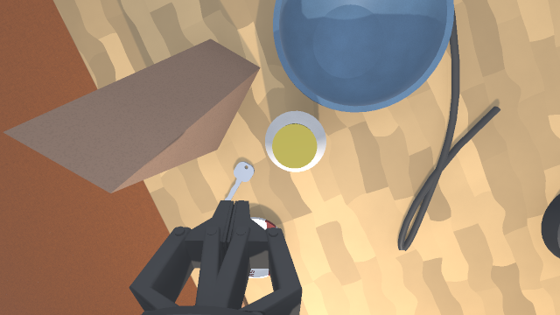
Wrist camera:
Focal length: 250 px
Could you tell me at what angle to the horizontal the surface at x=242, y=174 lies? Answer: 0 degrees.
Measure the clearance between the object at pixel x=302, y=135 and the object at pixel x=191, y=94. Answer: 1.7 inches.
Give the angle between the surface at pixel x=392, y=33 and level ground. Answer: 35 degrees.
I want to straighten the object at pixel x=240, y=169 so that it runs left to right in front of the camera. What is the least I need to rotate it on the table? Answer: 59 degrees.
